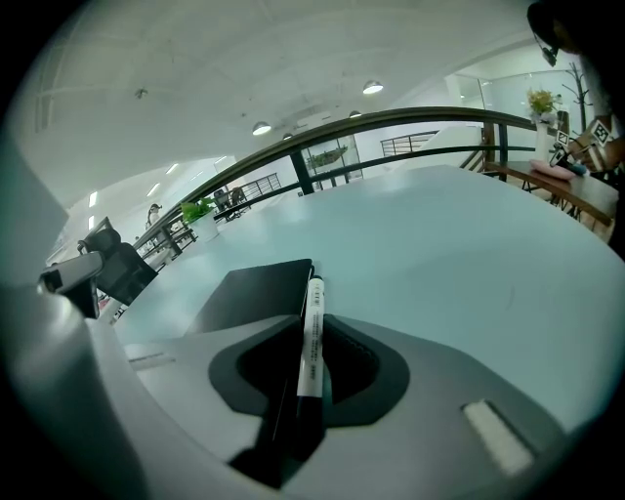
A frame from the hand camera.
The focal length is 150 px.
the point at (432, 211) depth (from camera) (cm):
21
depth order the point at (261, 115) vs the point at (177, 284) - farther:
point at (261, 115)
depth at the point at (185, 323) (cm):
17
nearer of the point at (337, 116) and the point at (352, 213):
point at (352, 213)
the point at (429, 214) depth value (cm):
21
